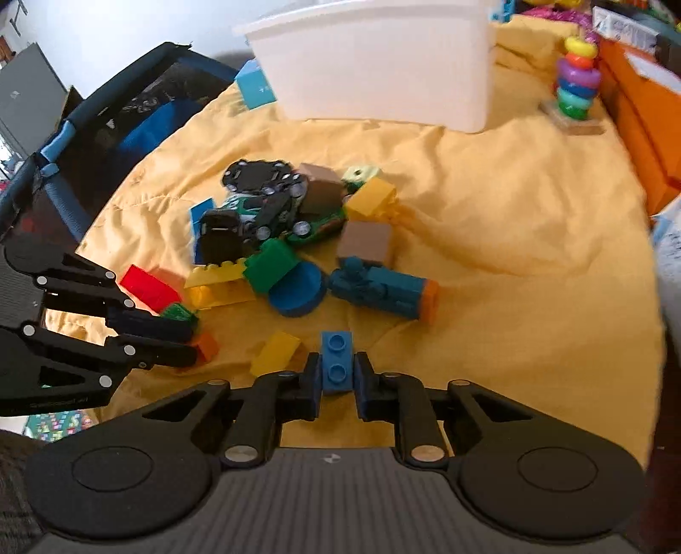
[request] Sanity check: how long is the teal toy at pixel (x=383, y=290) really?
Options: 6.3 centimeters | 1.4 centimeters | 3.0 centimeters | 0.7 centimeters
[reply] 6.3 centimeters
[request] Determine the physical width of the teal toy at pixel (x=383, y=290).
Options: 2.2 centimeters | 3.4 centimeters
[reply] 2.2 centimeters
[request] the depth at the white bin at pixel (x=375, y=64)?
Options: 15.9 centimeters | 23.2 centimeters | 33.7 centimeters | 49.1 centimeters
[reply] 23.2 centimeters
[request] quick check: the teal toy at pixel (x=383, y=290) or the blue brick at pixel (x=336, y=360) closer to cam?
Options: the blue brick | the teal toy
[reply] the blue brick
